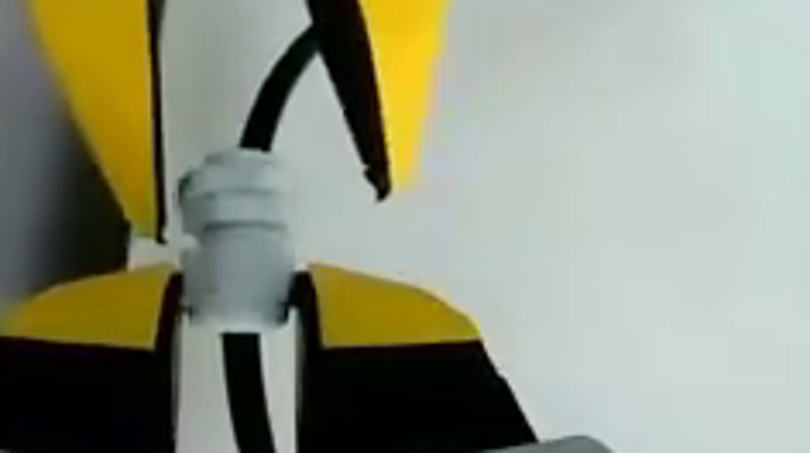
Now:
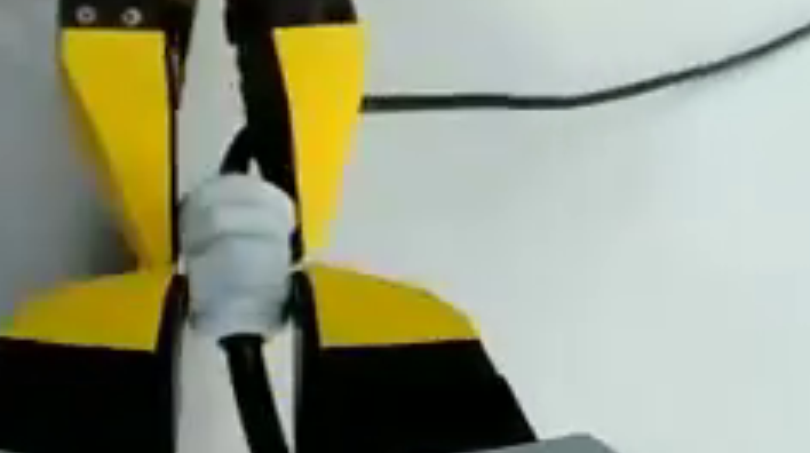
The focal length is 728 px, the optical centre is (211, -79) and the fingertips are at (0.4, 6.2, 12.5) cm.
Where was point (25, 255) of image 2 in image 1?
[17, 87]
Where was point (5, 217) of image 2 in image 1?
out of view
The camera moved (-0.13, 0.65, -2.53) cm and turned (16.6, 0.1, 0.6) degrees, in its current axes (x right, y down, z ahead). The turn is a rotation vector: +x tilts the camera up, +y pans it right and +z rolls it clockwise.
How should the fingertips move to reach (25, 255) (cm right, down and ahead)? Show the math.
Match in image 1: (17, 87)
Lens distortion: too large to triangulate
Depth by eye: about 29.2 cm
Right of the camera: about -8.3 cm
Down from the camera: about 14.9 cm
Offset = (right, down, depth) - fingertips = (-8.3, 14.9, 29.2) - (0.4, 6.2, 12.5) = (-8.7, 8.7, 16.7) cm
Would the fingertips close on that exact spot? no
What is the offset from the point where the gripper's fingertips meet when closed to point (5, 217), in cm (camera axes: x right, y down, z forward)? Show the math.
Match in image 1: out of view, so can't triangulate
Depth by eye: about 29.5 cm
Right of the camera: about -9.2 cm
Down from the camera: about 13.2 cm
Offset = (right, down, depth) - fingertips = (-9.2, 13.2, 29.5) - (0.4, 6.2, 12.5) = (-9.6, 7.0, 17.0) cm
Would the fingertips close on that exact spot? no
